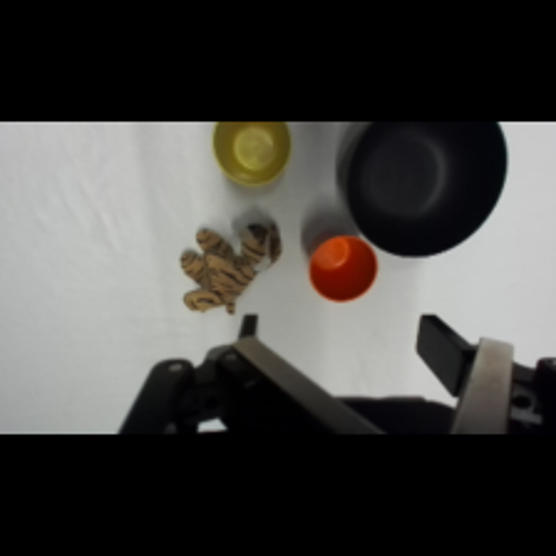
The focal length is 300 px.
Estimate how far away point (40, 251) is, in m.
0.405
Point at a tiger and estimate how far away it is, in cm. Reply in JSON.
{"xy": [227, 269], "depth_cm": 35.4}
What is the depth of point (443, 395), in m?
0.510
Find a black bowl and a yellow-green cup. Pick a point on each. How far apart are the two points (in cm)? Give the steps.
Black bowl: at (423, 187), depth ~ 38.9 cm
Yellow-green cup: at (251, 150), depth ~ 36.8 cm
Difference across the image ~ 22.4 cm
Depth difference = 38.9 - 36.8 = 2.1 cm
Total distance = sqrt(difference across the image**2 + depth difference**2) = sqrt(22.4**2 + 2.1**2) = 22.5 cm
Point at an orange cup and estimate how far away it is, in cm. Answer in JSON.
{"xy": [343, 269], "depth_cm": 41.2}
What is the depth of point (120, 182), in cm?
37.9
